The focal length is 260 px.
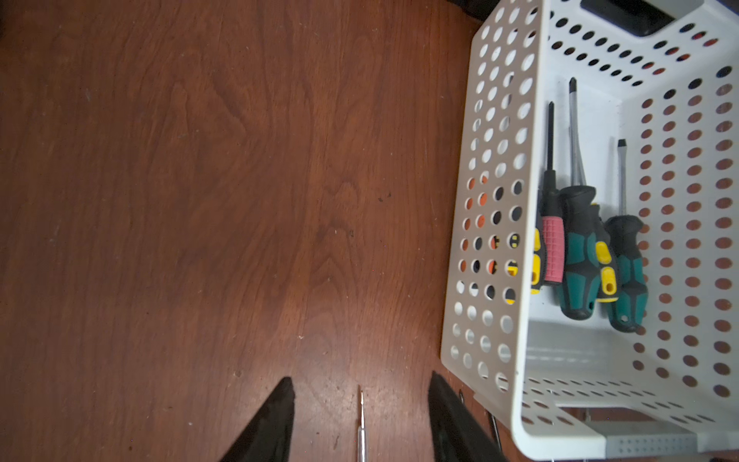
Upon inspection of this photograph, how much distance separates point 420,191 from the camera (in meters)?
0.21

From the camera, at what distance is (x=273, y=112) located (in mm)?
190

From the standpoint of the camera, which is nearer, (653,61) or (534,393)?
(534,393)

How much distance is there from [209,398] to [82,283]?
0.10 metres

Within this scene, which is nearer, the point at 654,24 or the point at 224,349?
the point at 224,349

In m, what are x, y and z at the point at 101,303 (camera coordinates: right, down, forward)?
(-0.159, 0.037, 0.156)

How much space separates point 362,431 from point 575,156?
0.966ft

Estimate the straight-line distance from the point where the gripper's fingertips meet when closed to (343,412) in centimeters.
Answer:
11.7

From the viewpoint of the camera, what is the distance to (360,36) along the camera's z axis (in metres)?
0.21

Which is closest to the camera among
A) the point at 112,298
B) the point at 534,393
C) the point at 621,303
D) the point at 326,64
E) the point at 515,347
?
the point at 515,347

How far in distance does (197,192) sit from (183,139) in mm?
34

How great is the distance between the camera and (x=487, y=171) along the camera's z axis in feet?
0.60

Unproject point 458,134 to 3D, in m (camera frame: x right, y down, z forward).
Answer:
(0.084, -0.084, 0.227)

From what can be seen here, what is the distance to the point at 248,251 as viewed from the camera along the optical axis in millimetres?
179

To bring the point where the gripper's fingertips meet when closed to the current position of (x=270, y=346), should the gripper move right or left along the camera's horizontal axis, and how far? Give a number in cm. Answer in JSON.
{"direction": "left", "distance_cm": 6.4}

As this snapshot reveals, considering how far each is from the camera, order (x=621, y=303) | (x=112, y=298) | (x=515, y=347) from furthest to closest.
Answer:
(x=621, y=303) → (x=112, y=298) → (x=515, y=347)

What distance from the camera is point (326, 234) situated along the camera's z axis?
19.3cm

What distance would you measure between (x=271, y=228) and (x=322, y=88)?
0.11 metres

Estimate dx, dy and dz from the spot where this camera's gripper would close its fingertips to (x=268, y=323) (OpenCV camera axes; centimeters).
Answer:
(-6.5, 0.5, 8.5)

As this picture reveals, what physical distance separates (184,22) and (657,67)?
1.300ft

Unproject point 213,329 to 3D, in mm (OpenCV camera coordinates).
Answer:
(-99, 56, 171)

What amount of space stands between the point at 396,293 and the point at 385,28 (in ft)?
0.67

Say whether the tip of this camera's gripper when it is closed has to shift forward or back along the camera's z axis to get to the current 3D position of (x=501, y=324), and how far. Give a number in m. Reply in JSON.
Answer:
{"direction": "forward", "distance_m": 0.050}

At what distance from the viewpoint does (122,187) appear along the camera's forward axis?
16.3 cm

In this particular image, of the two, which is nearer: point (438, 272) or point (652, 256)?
point (438, 272)

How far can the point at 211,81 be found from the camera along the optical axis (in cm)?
18.0

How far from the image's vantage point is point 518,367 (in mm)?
129
